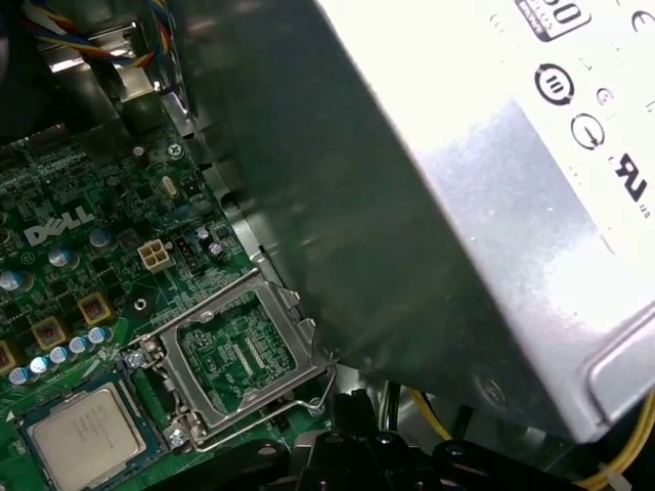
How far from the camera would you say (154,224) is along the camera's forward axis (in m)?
0.179

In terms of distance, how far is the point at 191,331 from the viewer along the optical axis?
0.174 m

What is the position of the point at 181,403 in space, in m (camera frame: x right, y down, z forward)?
(-0.060, 0.063, 0.166)

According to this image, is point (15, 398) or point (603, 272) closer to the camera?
point (603, 272)

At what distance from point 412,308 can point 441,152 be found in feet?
0.103

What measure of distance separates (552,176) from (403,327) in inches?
1.59

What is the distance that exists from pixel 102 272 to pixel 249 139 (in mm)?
99

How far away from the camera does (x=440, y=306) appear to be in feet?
0.207

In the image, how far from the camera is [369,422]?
0.126 m

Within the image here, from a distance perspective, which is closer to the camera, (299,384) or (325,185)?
(325,185)

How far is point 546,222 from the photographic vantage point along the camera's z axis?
53mm

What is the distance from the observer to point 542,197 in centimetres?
5.4

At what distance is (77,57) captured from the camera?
0.149m

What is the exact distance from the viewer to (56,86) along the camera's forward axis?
0.387ft

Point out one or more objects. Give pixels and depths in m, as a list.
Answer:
- cpu (85,439): 0.153 m
- motherboard (72,266): 0.168 m

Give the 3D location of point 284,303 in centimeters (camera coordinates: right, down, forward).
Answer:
(-2.0, 2.4, 18.5)

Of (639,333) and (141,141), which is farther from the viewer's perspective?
(141,141)

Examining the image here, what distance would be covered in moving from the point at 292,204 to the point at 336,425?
7.0 centimetres
